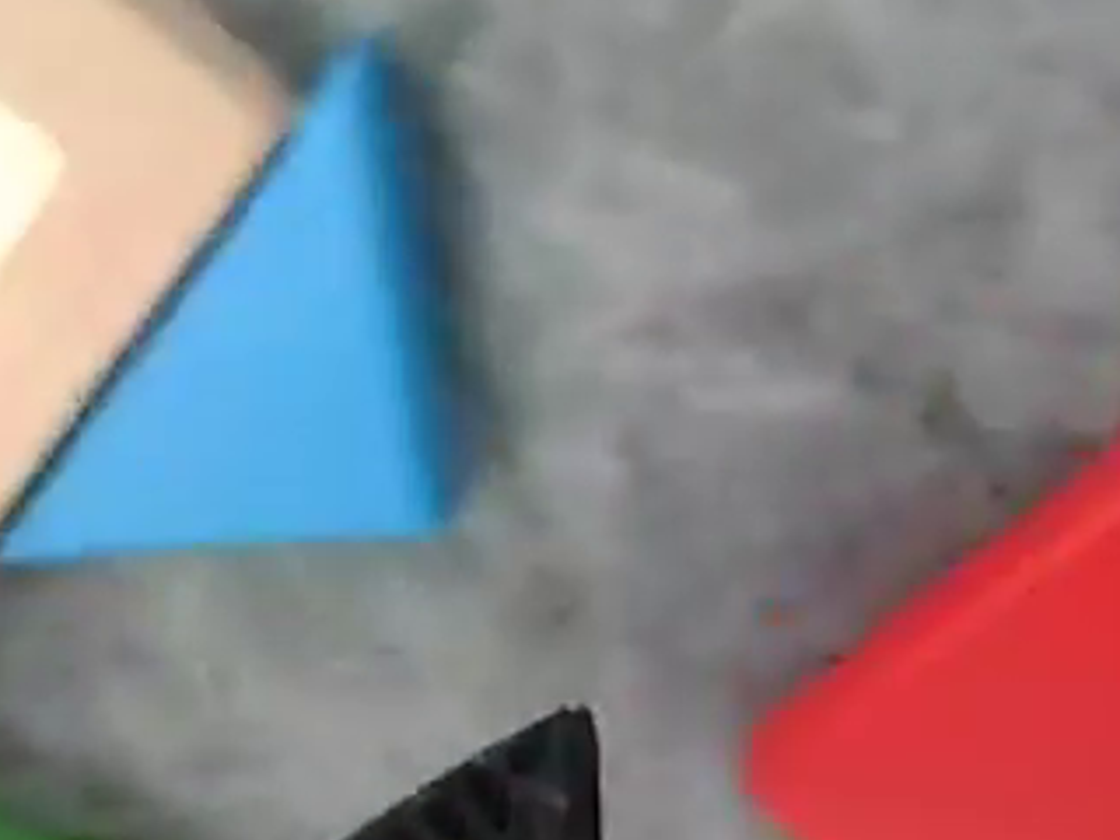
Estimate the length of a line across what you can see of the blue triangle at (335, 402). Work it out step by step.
True size ≈ 2.3 cm
Opposite edges: (175, 293), (453, 482)
Apparent size = √((453 − 175)² + (482 − 293)²) = 336 px
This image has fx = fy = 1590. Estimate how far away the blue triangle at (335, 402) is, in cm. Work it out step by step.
Depth = focal length × true size / apparent size = 1590 × 2.3 / 336 = 10.9 cm
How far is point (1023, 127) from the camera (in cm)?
10.8
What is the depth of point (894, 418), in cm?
11.7
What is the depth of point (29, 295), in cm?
10.4
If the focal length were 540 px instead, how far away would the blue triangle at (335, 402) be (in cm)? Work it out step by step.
Depth = focal length × true size / apparent size = 540 × 2.3 / 336 = 3.7 cm
